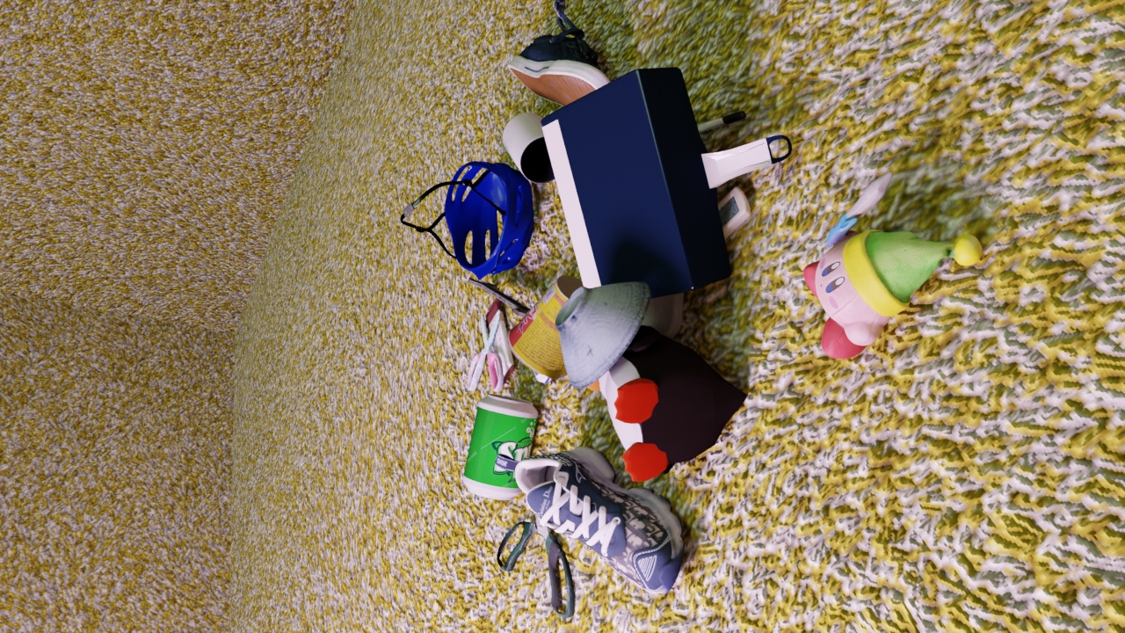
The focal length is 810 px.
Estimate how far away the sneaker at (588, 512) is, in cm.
91.9
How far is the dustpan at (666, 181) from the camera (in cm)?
88.3
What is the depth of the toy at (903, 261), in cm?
68.2
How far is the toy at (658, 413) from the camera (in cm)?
88.7
